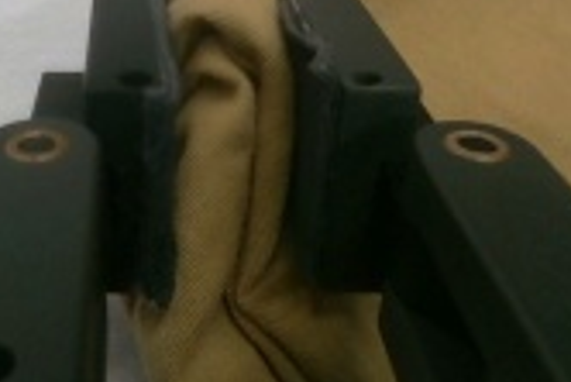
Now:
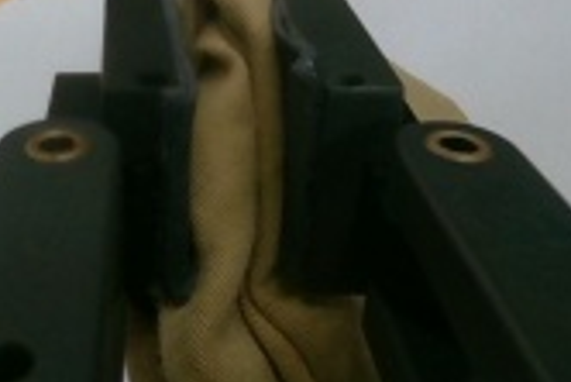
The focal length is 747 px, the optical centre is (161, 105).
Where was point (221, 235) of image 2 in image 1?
moved
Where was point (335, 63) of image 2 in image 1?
on the gripper
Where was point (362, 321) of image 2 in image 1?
on the gripper
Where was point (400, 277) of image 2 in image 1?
on the gripper
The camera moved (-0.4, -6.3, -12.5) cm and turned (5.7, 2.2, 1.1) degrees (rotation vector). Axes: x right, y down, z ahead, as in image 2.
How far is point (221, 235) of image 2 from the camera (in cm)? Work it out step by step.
Match in image 1: it moved, so can't triangulate
Depth by eye ≈ 9.3 cm
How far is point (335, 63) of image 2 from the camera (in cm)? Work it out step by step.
Match in image 1: it moves with the camera, so can't triangulate
Depth by eye ≈ 8.9 cm
